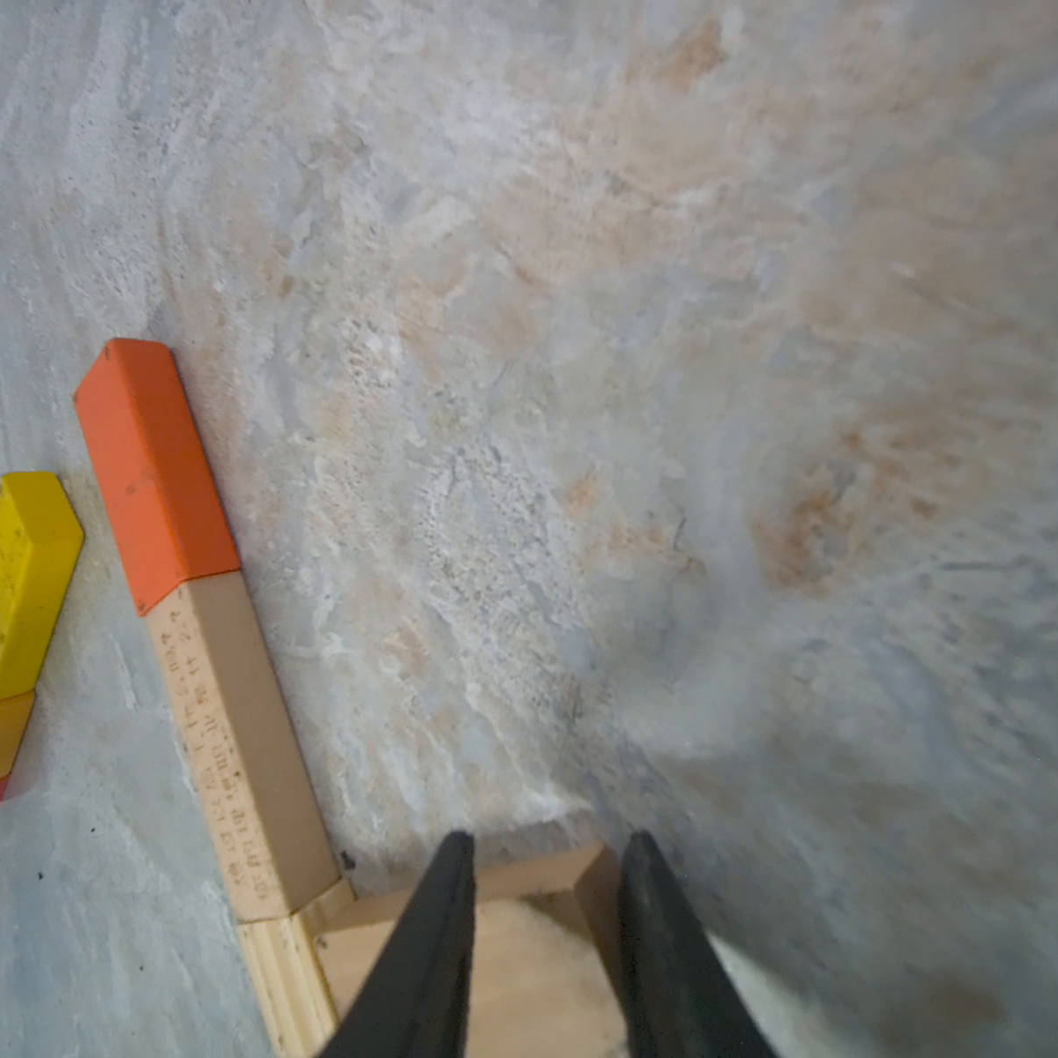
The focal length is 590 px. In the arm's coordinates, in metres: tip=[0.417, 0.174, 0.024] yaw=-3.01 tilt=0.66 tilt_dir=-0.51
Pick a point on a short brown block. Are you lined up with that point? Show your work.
Short brown block: pixel (538, 878)
Going straight down, the gripper lands at: (559, 863)
Offset right in the picture ≈ -0.006 m
Offset up in the picture ≈ -0.005 m
Picture right, in the arm's axes = (cos(yaw), sin(yaw)) = (cos(-3.01), sin(-3.01)) = (-0.991, -0.131)
Picture up, in the arm's axes = (-sin(yaw), cos(yaw)) = (0.131, -0.991)
Move = offset right × picture right + offset up × picture up = -0.006 × (-0.991, -0.131) + (-0.005) × (0.131, -0.991) = (0.005, 0.006) m
Goal = tip + move = (0.417, 0.174) + (0.005, 0.006) = (0.422, 0.180) m
Length of the move = √(0.005² + 0.006²) = 0.008 m
Lined up (within 0.02 m)? 0.008 < 0.02, so yes
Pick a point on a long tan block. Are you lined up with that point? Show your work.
Long tan block: pixel (239, 733)
Going straight down, the gripper lands at: (559, 863)
Offset right in the picture ≈ -0.084 m
Offset up in the picture ≈ 0.002 m
Picture right, in the arm's axes = (cos(yaw), sin(yaw)) = (cos(-3.01), sin(-3.01)) = (-0.991, -0.131)
Picture up, in the arm's axes = (-sin(yaw), cos(yaw)) = (0.131, -0.991)
Move = offset right × picture right + offset up × picture up = -0.084 × (-0.991, -0.131) + 0.002 × (0.131, -0.991) = (0.084, 0.009) m
Goal = tip + move = (0.417, 0.174) + (0.084, 0.009) = (0.501, 0.183) m
Length of the move = √(0.084² + 0.009²) = 0.084 m
Lined up (within 0.02 m)? 0.084 ≥ 0.02, so no
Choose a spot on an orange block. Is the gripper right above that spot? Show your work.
Orange block: pixel (152, 467)
Going straight down, the gripper lands at: (559, 863)
Offset right in the picture ≈ -0.111 m
Offset up in the picture ≈ 0.059 m
Picture right, in the arm's axes = (cos(yaw), sin(yaw)) = (cos(-3.01), sin(-3.01)) = (-0.991, -0.131)
Picture up, in the arm's axes = (-sin(yaw), cos(yaw)) = (0.131, -0.991)
Move = offset right × picture right + offset up × picture up = -0.111 × (-0.991, -0.131) + 0.059 × (0.131, -0.991) = (0.118, -0.044) m
Goal = tip + move = (0.417, 0.174) + (0.118, -0.044) = (0.535, 0.130) m
Length of the move = √(0.118² + (-0.044)²) = 0.126 m
Lined up (within 0.02 m)? 0.126 ≥ 0.02, so no
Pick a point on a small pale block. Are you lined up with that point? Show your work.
Small pale block: pixel (279, 971)
Going straight down, the gripper lands at: (559, 863)
Offset right in the picture ≈ -0.072 m
Offset up in the picture ≈ -0.047 m
Picture right, in the arm's axes = (cos(yaw), sin(yaw)) = (cos(-3.01), sin(-3.01)) = (-0.991, -0.131)
Picture up, in the arm's axes = (-sin(yaw), cos(yaw)) = (0.131, -0.991)
Move = offset right × picture right + offset up × picture up = -0.072 × (-0.991, -0.131) + (-0.047) × (0.131, -0.991) = (0.065, 0.056) m
Goal = tip + move = (0.417, 0.174) + (0.065, 0.056) = (0.482, 0.230) m
Length of the move = √(0.065² + 0.056²) = 0.086 m
Lined up (within 0.02 m)? 0.086 ≥ 0.02, so no
